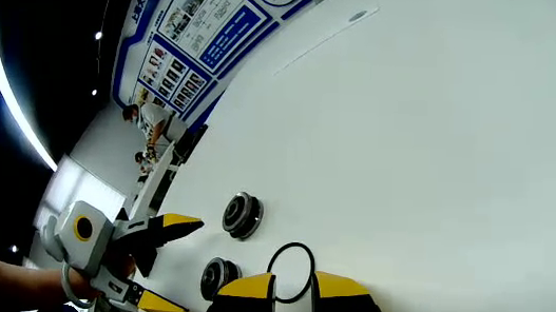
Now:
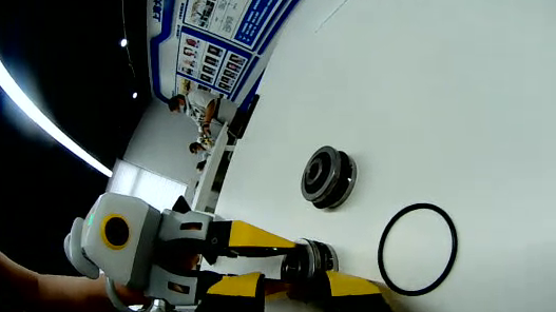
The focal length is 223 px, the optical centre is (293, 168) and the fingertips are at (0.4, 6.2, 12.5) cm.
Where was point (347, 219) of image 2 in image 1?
[250, 248]
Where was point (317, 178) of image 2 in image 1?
[233, 215]
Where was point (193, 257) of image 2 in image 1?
[131, 266]
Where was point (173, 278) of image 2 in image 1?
[113, 279]
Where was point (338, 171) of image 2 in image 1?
[248, 212]
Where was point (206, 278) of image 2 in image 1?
[134, 287]
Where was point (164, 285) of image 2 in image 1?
[106, 281]
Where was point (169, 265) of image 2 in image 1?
[112, 268]
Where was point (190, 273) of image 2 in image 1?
[124, 280]
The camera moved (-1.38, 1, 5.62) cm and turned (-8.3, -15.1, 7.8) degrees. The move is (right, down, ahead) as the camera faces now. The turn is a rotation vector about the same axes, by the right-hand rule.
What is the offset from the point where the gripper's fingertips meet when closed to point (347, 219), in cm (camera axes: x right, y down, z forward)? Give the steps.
In image 1: (250, 248)
Lens distortion: too large to triangulate
Estimated depth ~ 13.8 cm
Right of the camera ~ 3.5 cm
Down from the camera ~ 3.3 cm
Offset = (right, down, depth) - fingertips = (3.5, 3.3, 13.8) - (0.4, 6.2, 12.5) = (3.1, -2.9, 1.3) cm
Would the fingertips close on that exact spot? no
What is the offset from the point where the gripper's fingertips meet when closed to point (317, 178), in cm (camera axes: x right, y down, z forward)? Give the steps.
In image 1: (233, 215)
Lens distortion: too large to triangulate
Estimated depth ~ 14.9 cm
Right of the camera = (x - centre x) * depth / focal length = (317 - 293) * 14.9 / 223 = 1.6 cm
Down from the camera = (y - centre y) * depth / focal length = (178 - 168) * 14.9 / 223 = 0.7 cm
Offset = (right, down, depth) - fingertips = (1.6, 0.7, 14.9) - (0.4, 6.2, 12.5) = (1.2, -5.5, 2.4) cm
Would the fingertips close on that exact spot? no
